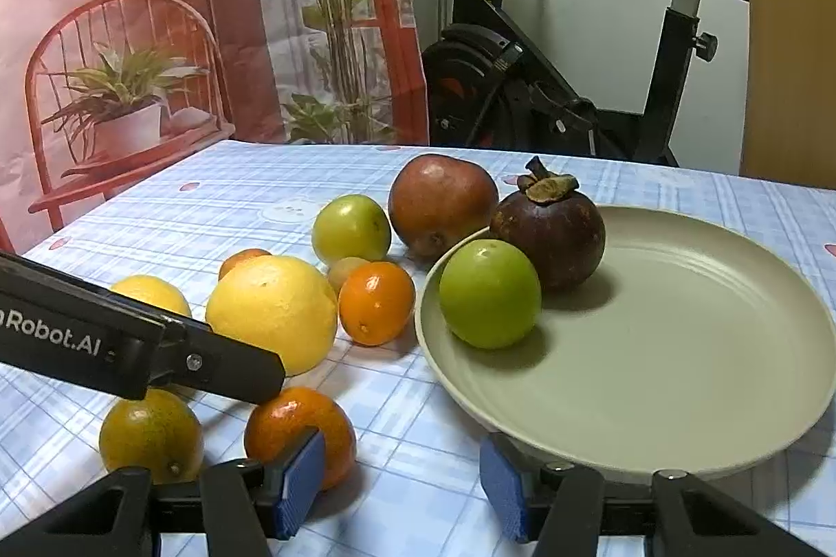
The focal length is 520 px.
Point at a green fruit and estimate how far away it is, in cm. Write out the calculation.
Location: (490, 290)
Edge pixels: (489, 239), (489, 348)
Span in the image = 348 - 239 = 109 px
Physical span ≈ 4.8 cm
Distance = focal length * physical span / span in the image = 520 * 4.8 / 109 = 22.9 cm
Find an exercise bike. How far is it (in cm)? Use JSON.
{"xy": [493, 88], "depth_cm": 115.8}
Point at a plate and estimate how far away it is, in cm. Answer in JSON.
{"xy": [696, 355], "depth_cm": 21.3}
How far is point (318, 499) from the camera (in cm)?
18.8
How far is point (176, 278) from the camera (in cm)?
35.4
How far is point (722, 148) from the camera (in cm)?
105.1
